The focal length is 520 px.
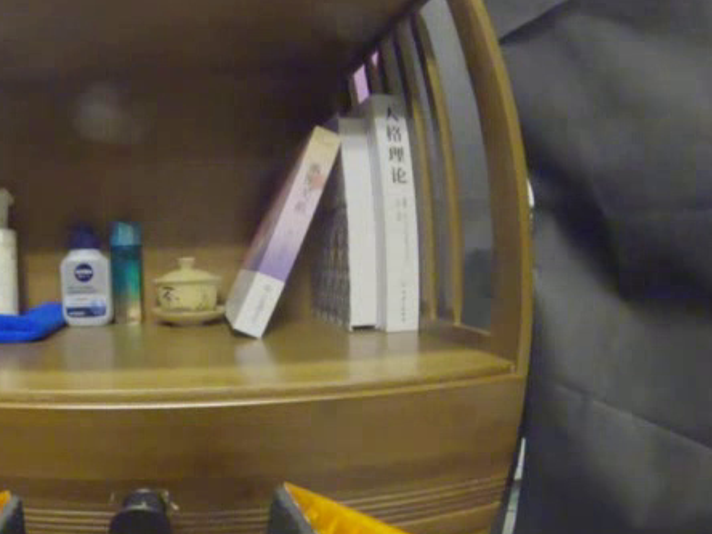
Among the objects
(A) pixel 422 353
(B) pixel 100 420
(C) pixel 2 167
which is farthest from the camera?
(C) pixel 2 167

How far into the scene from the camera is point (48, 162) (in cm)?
56.9

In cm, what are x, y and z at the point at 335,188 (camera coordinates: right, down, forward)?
(-1.9, -9.6, 55.5)

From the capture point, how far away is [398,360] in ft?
1.300

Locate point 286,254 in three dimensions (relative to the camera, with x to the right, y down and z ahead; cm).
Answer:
(-6.6, -1.4, 48.9)

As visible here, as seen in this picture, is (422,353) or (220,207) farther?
(220,207)

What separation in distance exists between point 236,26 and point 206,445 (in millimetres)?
498

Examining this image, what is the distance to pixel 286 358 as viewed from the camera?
0.407 m

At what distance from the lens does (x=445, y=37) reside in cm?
109.3

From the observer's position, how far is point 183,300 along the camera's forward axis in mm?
549

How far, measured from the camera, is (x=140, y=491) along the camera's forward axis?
272 millimetres

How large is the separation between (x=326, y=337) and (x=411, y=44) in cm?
37.1

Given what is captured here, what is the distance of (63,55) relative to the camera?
1.639 ft

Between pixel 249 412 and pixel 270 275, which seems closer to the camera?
pixel 249 412

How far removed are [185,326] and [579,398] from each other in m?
0.835

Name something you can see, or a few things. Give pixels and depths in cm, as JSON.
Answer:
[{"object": "cabinet", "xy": [164, 462], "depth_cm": 28.4}, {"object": "teal bottle", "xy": [125, 271], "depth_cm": 57.2}, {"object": "countertop", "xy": [164, 358], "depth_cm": 38.8}, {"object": "lidded cup", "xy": [188, 291], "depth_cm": 55.2}, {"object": "drawer", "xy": [68, 454], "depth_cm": 26.5}]

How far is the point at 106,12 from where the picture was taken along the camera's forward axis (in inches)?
16.88

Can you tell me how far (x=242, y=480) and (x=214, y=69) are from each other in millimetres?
575
